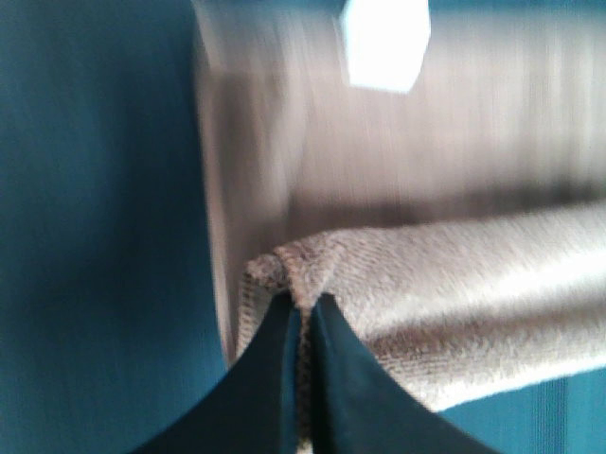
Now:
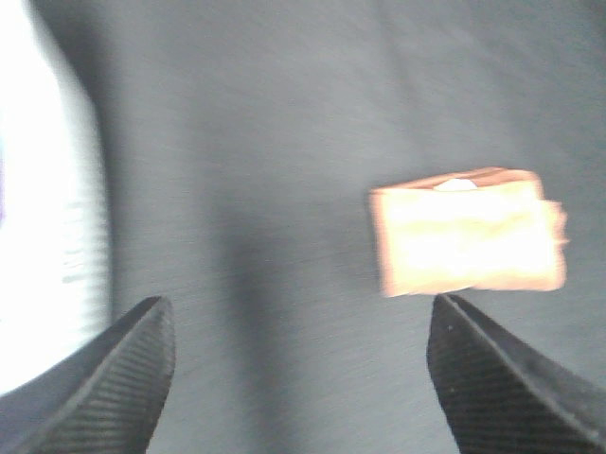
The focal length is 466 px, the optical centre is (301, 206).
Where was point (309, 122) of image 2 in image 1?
out of view
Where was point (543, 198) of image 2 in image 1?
out of view
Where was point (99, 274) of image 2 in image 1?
out of view
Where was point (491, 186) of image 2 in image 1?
out of view
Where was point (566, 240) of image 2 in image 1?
out of view
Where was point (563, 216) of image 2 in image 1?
out of view
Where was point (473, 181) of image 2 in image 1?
out of view
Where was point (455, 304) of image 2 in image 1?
on the gripper
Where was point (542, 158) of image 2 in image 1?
out of view
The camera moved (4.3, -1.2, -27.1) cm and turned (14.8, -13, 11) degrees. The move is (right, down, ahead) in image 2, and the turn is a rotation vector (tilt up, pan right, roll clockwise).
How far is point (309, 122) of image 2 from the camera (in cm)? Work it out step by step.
Same point in image 1: out of view, so can't triangulate
Depth ≈ 47.6 cm
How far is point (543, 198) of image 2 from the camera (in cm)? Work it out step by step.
Same point in image 1: out of view, so can't triangulate
Depth ≈ 48.8 cm
